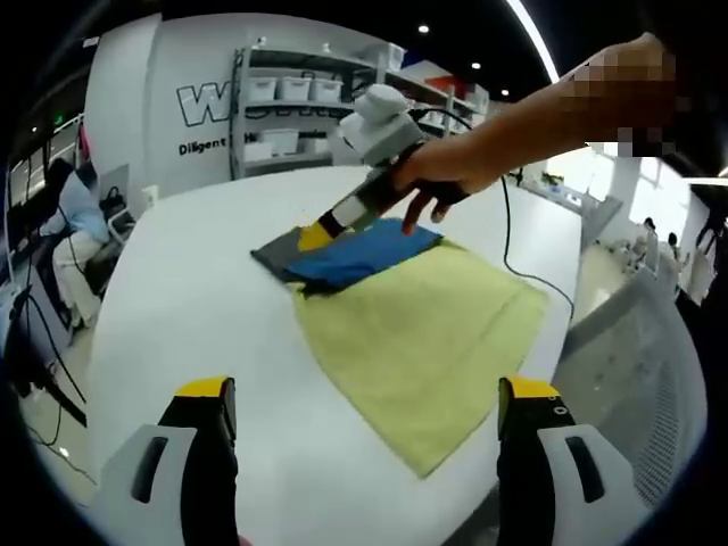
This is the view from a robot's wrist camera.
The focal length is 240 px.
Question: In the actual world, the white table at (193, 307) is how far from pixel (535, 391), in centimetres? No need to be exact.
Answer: about 35 cm

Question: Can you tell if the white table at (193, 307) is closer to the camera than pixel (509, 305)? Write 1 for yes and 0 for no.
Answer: 1

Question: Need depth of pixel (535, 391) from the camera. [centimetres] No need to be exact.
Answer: about 8 cm

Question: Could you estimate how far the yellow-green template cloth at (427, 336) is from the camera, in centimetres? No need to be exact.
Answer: about 26 cm

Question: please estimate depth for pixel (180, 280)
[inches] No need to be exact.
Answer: about 11 in

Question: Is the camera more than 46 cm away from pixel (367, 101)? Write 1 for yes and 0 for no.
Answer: 0

